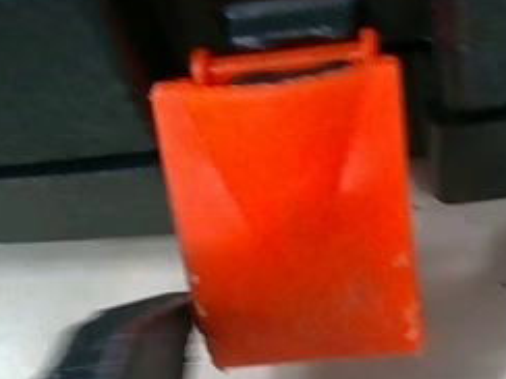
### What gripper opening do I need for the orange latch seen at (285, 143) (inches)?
1 inch

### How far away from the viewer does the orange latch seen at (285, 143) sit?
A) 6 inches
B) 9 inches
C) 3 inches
C

